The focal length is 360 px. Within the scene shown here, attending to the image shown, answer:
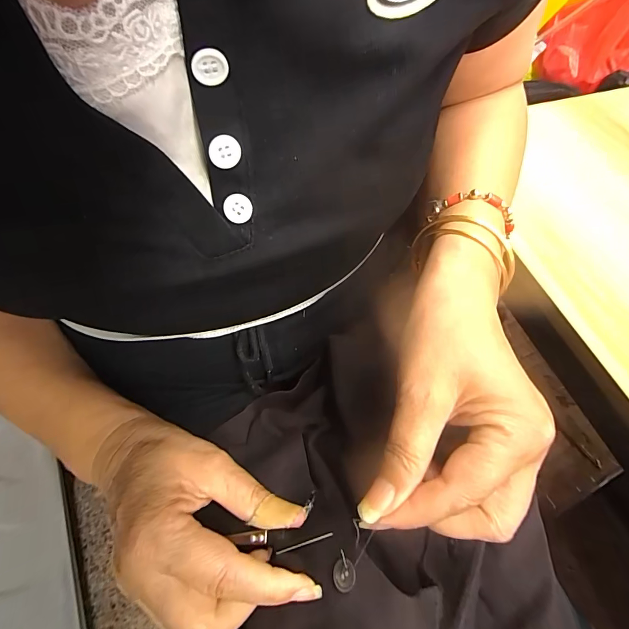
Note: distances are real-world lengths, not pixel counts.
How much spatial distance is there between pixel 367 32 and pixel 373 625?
9.84 inches

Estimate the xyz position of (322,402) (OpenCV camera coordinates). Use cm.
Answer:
(0.7, 7.6, 30.8)

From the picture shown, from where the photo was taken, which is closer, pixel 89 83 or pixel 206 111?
pixel 89 83

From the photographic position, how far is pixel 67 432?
0.706 ft

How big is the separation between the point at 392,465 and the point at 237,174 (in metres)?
0.148

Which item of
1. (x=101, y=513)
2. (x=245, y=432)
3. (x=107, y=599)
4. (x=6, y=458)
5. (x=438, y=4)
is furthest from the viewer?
(x=101, y=513)

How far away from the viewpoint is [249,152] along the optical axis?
15.0 centimetres

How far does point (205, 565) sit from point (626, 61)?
2.766ft

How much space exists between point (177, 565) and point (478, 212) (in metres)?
0.244

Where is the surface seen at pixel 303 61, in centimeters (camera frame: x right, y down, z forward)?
(-0.4, -9.3, 13.1)

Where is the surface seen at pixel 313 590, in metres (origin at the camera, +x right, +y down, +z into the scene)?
(-0.001, 0.138, 0.179)

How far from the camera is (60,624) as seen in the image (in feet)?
1.679

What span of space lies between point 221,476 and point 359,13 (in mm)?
220

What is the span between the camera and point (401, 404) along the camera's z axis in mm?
166

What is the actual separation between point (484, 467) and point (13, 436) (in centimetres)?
71.7

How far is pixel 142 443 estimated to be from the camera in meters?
0.208

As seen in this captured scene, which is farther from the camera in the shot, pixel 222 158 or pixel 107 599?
pixel 107 599

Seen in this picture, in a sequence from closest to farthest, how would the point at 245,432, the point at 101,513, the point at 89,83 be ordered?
the point at 89,83 < the point at 245,432 < the point at 101,513

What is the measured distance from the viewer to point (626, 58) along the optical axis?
1.832 feet

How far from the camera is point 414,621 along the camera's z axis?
0.165 meters

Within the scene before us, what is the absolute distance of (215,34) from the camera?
0.120 metres

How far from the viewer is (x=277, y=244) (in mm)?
173

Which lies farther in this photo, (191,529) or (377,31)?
(191,529)
